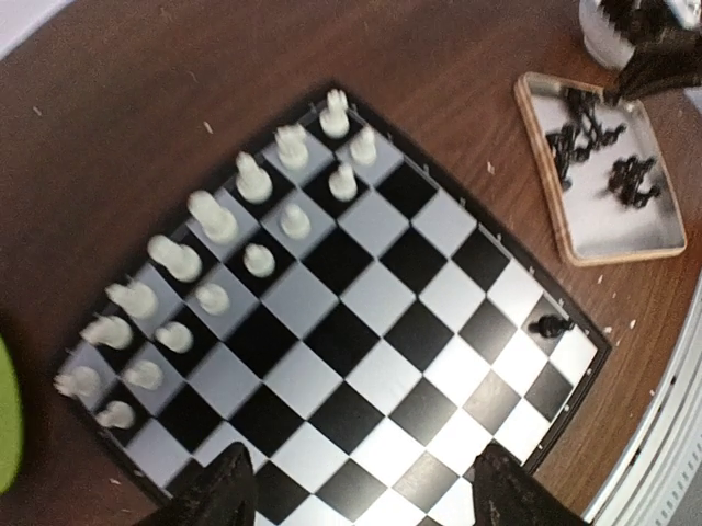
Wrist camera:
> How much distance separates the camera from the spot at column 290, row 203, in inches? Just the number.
8.3
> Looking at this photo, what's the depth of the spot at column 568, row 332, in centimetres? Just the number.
22.3
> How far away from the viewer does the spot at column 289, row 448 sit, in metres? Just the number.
0.188
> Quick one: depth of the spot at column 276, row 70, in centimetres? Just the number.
24.7
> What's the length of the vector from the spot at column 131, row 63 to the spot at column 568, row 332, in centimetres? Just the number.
39.8
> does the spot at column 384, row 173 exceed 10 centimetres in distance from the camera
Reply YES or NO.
YES
